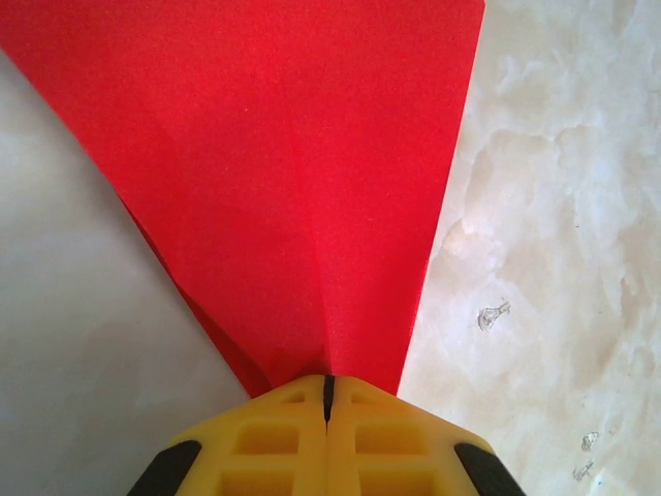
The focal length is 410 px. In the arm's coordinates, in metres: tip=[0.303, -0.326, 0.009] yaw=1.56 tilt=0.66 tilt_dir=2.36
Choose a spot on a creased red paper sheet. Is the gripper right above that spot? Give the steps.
Creased red paper sheet: at (279, 176)
Spot straight below the gripper: (325, 398)
Offset right in the picture ≈ -0.013 m
Offset up in the picture ≈ 0.051 m
Picture right, in the arm's axes = (cos(yaw), sin(yaw)) = (cos(1.56), sin(1.56)) = (0.011, 1.000)
Picture up, in the arm's axes = (-sin(yaw), cos(yaw)) = (-1.000, 0.011)
Move = offset right × picture right + offset up × picture up = -0.013 × (0.011, 1.000) + 0.051 × (-1.000, 0.011) = (-0.051, -0.012) m
New position = tip + move = (0.303, -0.326) + (-0.051, -0.012) = (0.252, -0.338) m
Distance to move = √((-0.051)² + (-0.012)²) = 0.052 m
Lined up (within 0.02 m)? 0.052 ≥ 0.02, so no
